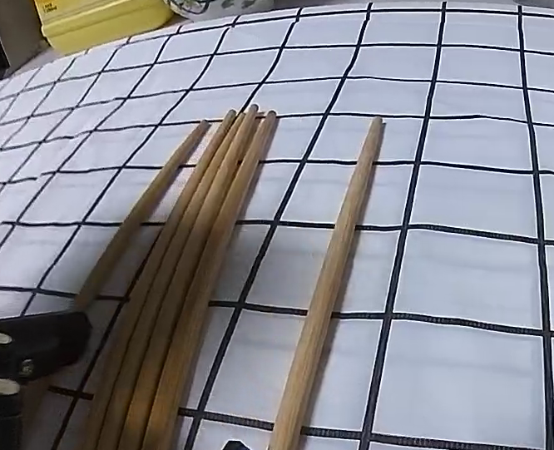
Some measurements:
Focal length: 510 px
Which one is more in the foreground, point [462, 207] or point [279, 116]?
Point [462, 207].
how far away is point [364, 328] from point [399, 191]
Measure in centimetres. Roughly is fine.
6cm.
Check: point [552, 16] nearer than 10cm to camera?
No.
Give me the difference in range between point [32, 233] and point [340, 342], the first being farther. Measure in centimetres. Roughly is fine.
9cm.
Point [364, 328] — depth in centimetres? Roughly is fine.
14cm.
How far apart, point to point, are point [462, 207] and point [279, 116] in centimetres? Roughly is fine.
11cm.
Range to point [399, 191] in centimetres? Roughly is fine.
19cm.
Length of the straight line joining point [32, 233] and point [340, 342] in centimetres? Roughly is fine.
16cm.
